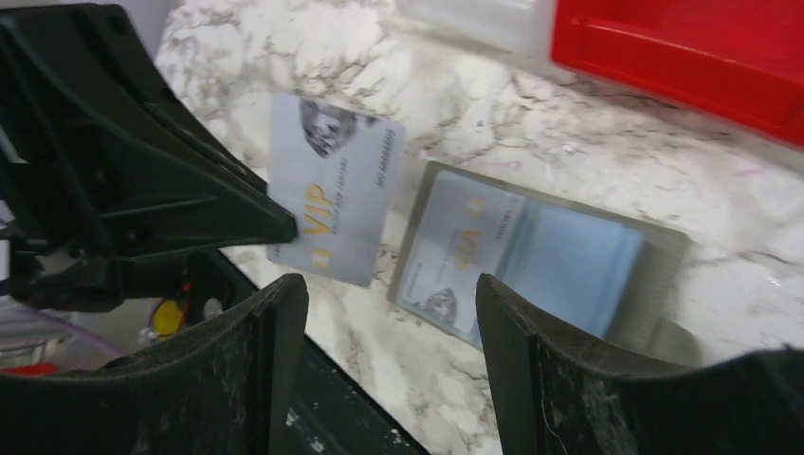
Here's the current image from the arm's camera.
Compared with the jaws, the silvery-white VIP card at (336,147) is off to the left.
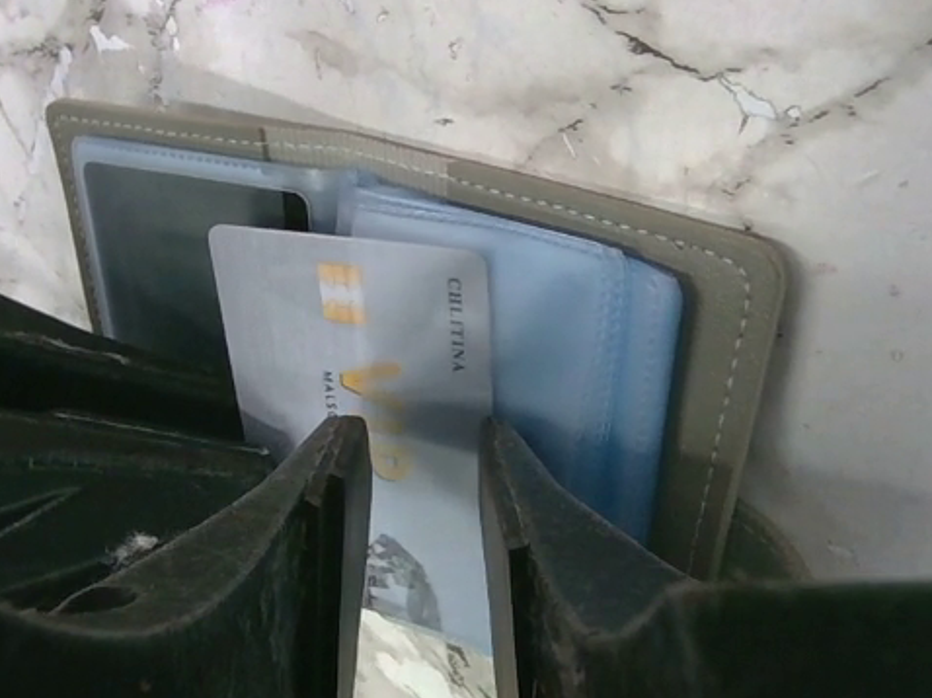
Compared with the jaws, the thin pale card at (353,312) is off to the left.
